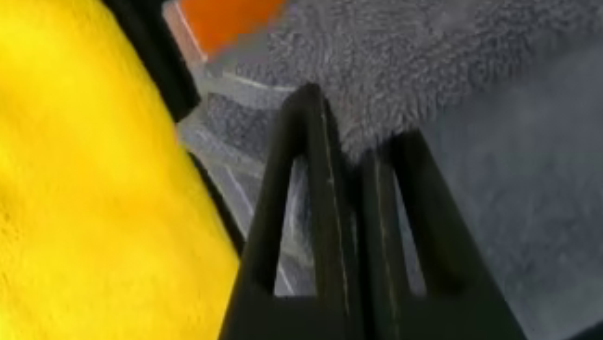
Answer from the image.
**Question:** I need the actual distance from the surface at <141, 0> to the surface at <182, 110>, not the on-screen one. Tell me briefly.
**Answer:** ~41 mm

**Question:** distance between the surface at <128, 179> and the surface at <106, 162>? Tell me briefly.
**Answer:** 10 mm

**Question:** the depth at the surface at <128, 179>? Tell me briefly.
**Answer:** 204 mm.

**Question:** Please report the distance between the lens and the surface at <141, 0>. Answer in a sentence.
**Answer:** The camera is 203 mm from the surface at <141, 0>.

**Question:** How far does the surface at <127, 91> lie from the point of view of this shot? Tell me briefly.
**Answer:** Looks like 203 mm.

